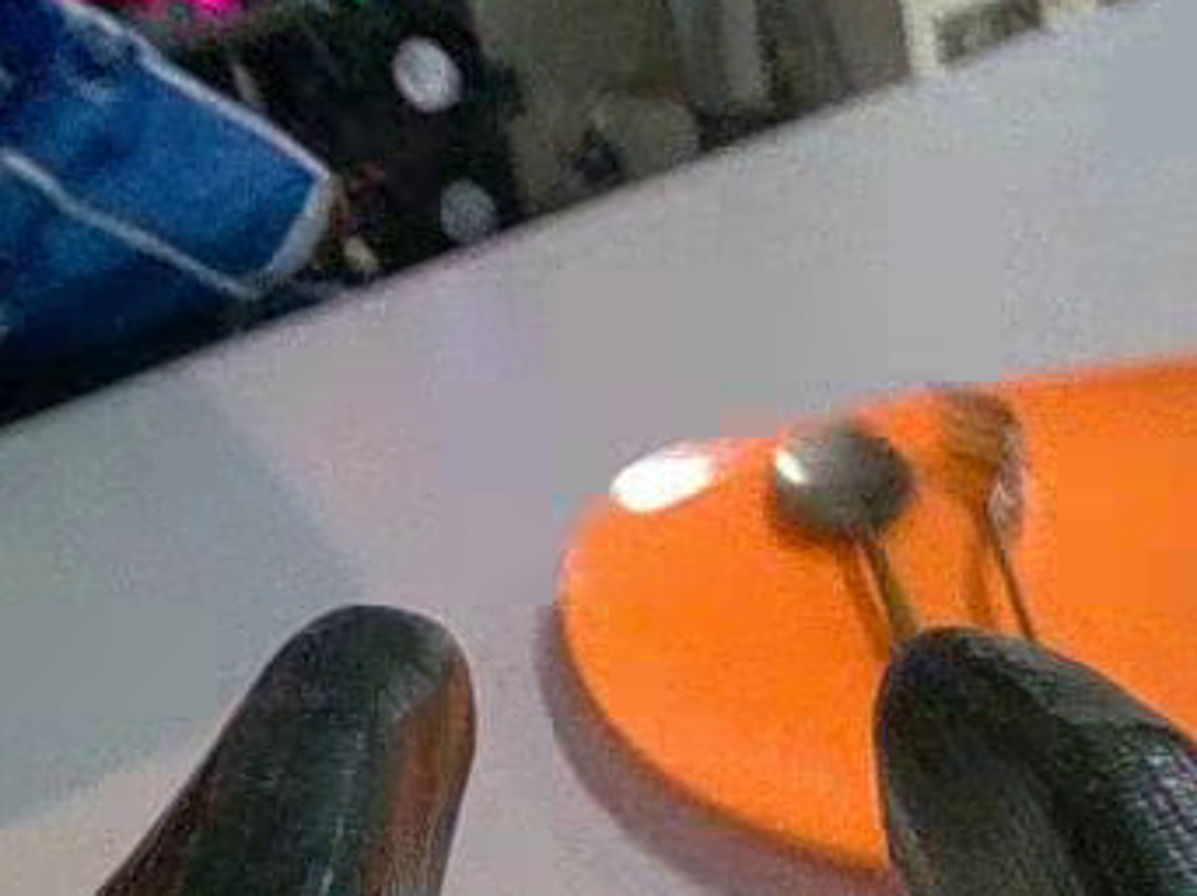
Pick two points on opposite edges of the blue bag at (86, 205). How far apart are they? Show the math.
Real size ≈ 20.5 cm
Opposite edges: (68, 8), (99, 346)
Size in the image = √((99 − 68)² + (346 − 8)²) = 339 px
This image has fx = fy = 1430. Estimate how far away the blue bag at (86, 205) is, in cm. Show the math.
Depth = focal length × real size ÷ size in the image = 1430 × 20.5 ÷ 339 = 86.5 cm
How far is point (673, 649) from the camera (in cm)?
37.7
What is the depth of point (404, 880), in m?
0.077
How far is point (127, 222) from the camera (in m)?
0.844
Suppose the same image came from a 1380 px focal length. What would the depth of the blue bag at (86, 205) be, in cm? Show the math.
Depth = focal length × real size ÷ size in the image = 1380 × 20.5 ÷ 339 = 83.5 cm
